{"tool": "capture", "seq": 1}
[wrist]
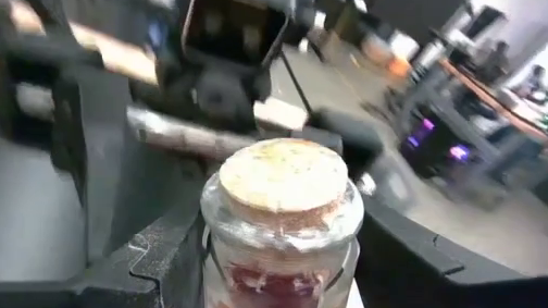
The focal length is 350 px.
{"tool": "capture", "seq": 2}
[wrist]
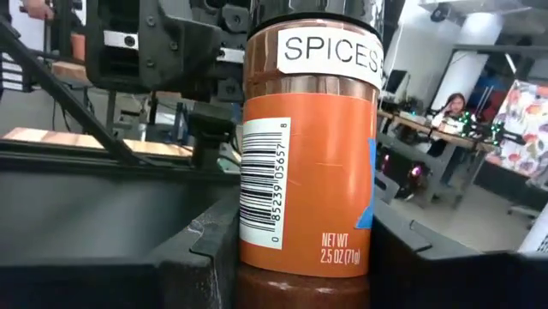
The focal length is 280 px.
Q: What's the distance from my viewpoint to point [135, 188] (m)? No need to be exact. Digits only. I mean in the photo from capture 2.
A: 0.5
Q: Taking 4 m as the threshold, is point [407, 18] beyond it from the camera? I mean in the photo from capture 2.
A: yep
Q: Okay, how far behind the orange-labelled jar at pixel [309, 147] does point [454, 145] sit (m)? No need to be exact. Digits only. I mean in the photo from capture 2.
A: 2.8
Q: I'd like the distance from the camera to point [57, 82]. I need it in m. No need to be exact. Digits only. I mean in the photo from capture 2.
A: 0.4
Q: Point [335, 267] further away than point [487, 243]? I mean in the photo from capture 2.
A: nope
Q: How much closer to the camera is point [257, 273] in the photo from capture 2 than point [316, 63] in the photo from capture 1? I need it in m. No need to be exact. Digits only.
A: 4.1
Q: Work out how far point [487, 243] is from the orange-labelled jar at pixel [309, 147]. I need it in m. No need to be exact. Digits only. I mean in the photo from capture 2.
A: 3.4
